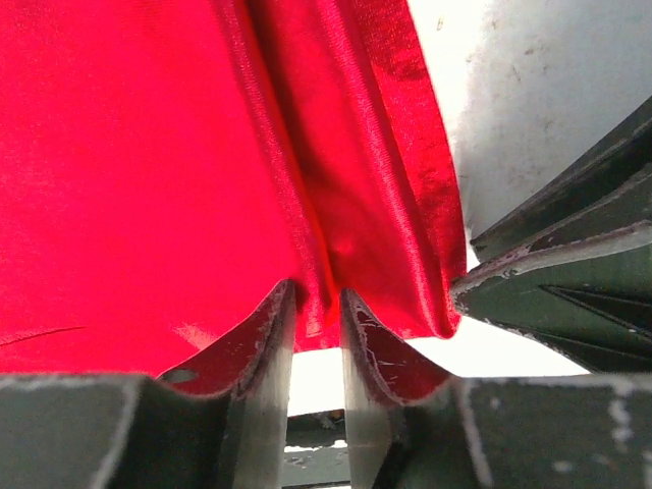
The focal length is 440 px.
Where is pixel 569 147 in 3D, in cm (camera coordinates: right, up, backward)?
(7.4, 3.0, -13.4)

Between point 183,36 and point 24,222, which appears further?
point 24,222

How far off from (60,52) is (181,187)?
5.0 centimetres

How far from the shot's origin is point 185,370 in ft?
0.258

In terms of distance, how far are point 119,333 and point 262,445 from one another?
0.451 ft

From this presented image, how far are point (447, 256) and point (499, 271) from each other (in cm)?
3.0

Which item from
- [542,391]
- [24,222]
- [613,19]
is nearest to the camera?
[542,391]

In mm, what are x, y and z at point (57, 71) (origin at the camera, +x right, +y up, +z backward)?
(-78, 50, -126)

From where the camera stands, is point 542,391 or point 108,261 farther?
point 108,261

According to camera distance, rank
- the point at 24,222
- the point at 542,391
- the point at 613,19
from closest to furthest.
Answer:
1. the point at 542,391
2. the point at 613,19
3. the point at 24,222

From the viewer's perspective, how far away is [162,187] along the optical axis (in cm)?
14.6

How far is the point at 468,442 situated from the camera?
0.032 meters

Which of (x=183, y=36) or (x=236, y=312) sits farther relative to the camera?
(x=236, y=312)

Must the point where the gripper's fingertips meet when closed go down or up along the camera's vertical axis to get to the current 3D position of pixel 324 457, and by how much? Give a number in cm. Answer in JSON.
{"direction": "down", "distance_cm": 10.0}

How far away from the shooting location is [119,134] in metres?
0.136

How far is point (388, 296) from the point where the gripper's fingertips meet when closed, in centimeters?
2.7

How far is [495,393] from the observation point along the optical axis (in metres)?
0.033

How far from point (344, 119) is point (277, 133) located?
0.78 inches

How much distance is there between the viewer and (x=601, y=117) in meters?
0.128

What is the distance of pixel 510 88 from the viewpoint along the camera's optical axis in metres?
0.124

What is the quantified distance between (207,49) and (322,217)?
0.197 ft

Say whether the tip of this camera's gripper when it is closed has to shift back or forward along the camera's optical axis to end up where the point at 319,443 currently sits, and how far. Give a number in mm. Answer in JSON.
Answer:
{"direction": "forward", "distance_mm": 85}

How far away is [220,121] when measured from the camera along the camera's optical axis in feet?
0.426

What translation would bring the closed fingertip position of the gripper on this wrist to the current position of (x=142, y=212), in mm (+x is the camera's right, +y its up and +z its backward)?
(-60, 30, -3)

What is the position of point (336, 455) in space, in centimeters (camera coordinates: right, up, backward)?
(0.6, -11.6, -24.0)

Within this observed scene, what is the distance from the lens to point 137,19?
4.59 inches

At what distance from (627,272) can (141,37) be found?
0.441ft
